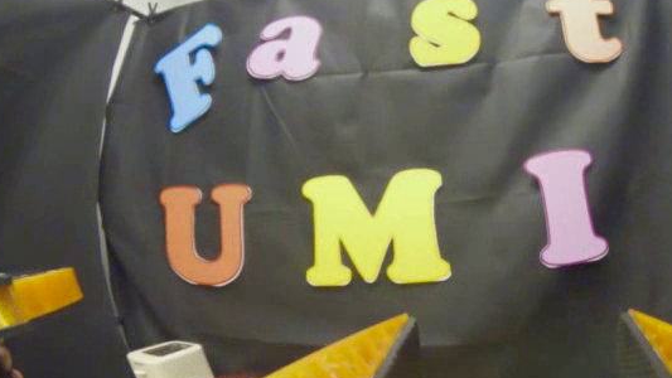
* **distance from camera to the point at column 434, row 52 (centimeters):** 95.9
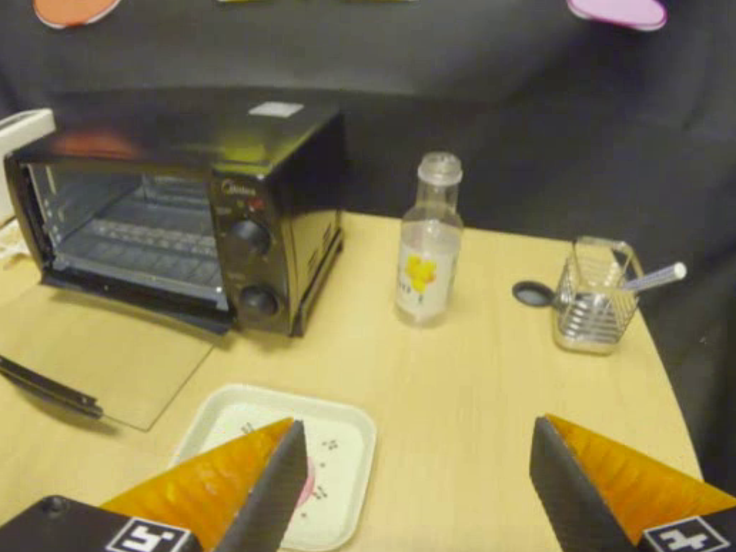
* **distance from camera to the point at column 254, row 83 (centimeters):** 65.4
